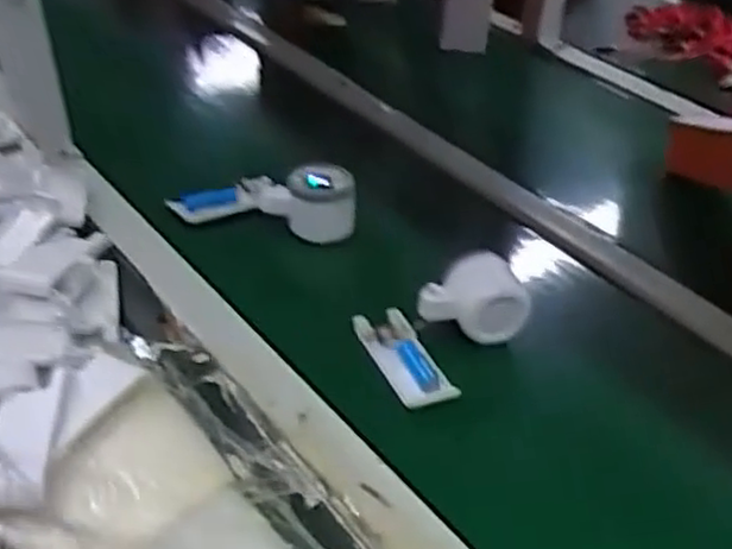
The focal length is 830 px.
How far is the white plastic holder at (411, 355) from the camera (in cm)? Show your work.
Opposite edges: (359, 315), (428, 406)
Actual size ≈ 8.6 cm
Size in the image = √((428 - 359)² + (406 - 315)²) = 114 px
Distance = focal length · actual size / size in the image = 830 · 8.6 / 114 = 62.6 cm
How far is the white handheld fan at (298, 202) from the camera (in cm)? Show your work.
Opposite edges: (165, 200), (355, 227)
Actual size ≈ 17.9 cm
Size in the image = √((355 - 165)² + (227 - 200)²) = 192 px
Distance = focal length · actual size / size in the image = 830 · 17.9 / 192 = 77.4 cm
